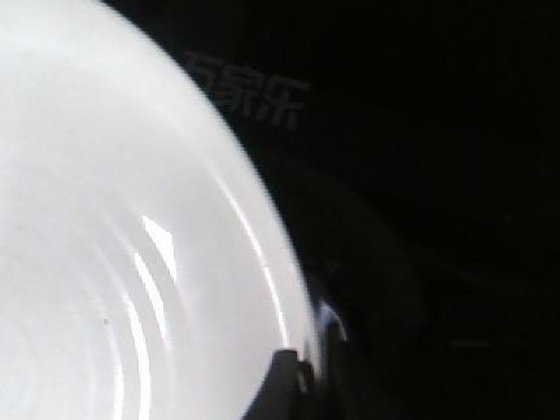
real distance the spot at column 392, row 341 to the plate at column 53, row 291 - 8.5 centimetres
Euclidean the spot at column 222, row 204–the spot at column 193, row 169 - 1.0 centimetres
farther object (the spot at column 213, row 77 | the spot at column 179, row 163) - the spot at column 213, row 77
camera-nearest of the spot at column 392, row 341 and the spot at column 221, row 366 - the spot at column 221, row 366
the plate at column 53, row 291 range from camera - 14.7 centimetres
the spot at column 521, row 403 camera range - 15.4 centimetres
